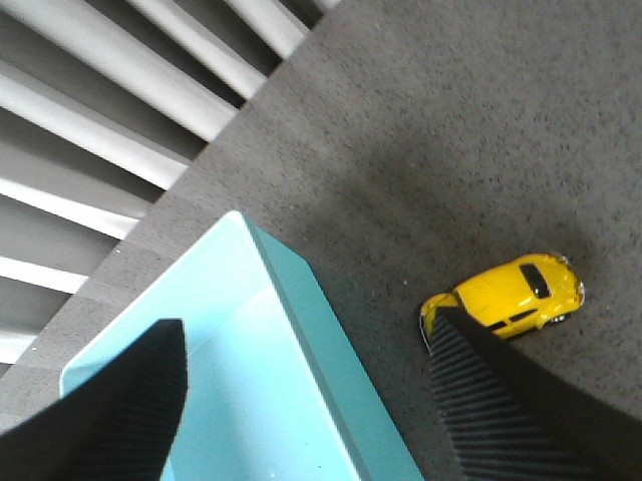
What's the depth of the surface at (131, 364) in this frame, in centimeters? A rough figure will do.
The surface at (131, 364) sits about 9 cm away.
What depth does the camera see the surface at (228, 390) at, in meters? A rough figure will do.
Approximately 0.49 m.
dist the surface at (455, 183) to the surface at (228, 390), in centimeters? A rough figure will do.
It's about 30 cm.
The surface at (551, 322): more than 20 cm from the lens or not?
yes
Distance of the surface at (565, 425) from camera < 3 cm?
no
